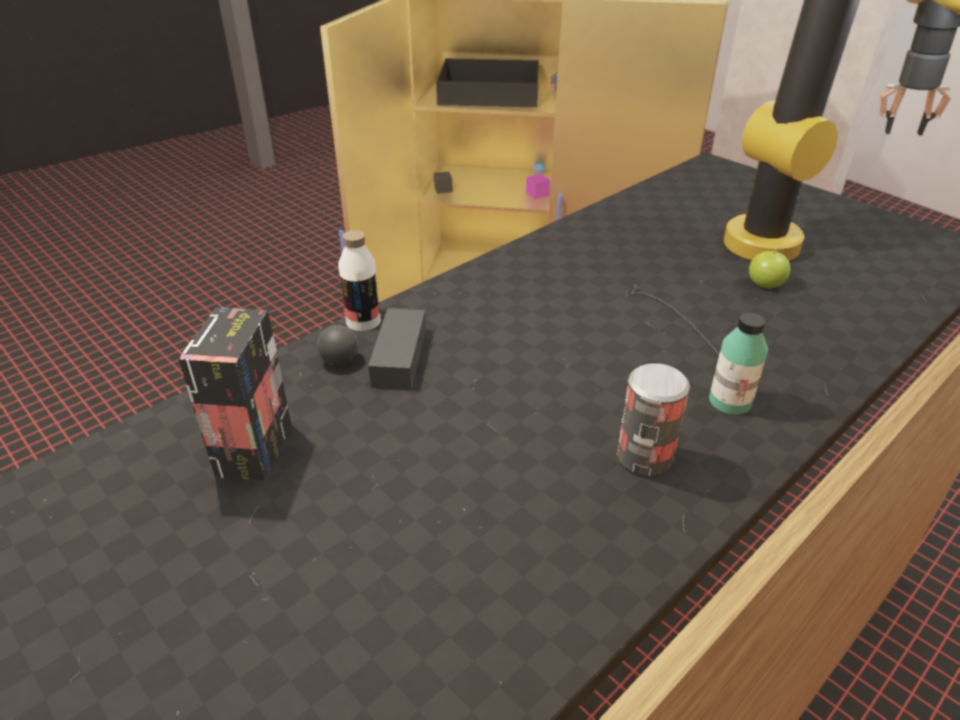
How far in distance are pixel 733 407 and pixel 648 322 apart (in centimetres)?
22.3

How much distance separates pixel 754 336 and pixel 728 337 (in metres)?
0.034

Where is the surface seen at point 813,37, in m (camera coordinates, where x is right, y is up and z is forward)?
(0.491, 0.475, 1.078)

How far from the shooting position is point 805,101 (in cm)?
112.4

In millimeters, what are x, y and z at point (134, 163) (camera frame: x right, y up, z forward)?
(-1796, 1021, 3803)

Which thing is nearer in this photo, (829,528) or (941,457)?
(829,528)

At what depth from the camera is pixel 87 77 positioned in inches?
145.48

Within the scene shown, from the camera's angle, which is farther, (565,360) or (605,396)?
(565,360)

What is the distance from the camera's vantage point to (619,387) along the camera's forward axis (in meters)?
0.994

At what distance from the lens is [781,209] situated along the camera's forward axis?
1.230 meters

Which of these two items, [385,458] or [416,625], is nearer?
[416,625]

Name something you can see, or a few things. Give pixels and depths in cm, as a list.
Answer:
- block (397, 349): 100.1 cm

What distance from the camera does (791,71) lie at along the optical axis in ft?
3.674

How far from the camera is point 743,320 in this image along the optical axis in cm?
89.2

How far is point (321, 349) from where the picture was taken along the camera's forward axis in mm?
1001

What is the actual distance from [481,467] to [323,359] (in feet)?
0.945

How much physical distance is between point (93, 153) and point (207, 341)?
372.5 cm

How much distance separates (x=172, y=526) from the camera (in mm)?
801
